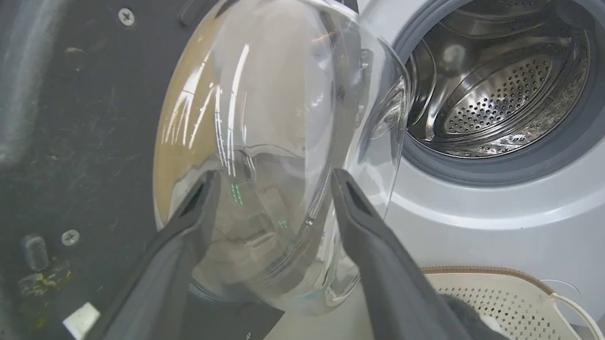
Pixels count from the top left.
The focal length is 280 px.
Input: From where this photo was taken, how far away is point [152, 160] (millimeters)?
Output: 161 mm
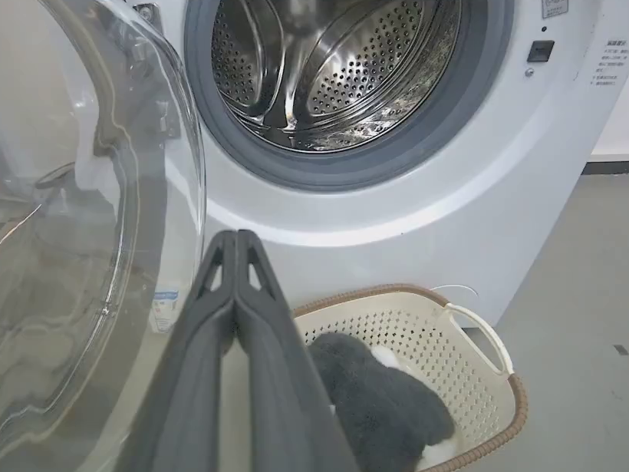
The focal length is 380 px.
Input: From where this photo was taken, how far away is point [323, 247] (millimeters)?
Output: 548 mm
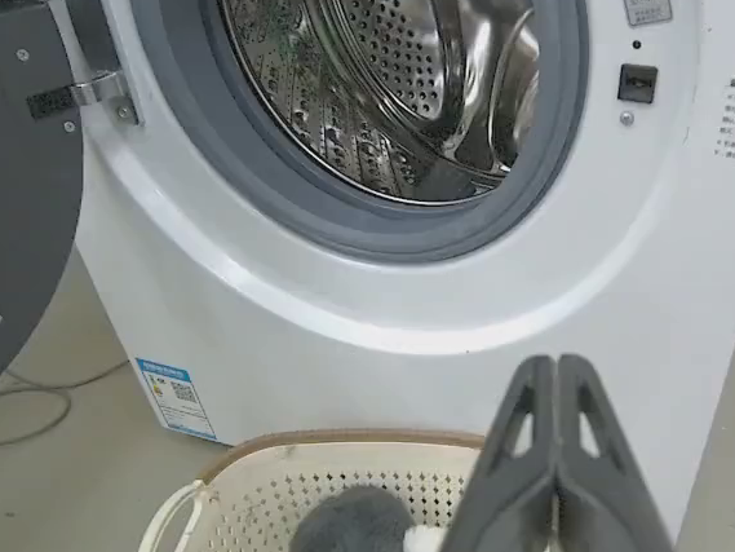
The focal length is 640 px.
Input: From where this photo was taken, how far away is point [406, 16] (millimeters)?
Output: 836 mm
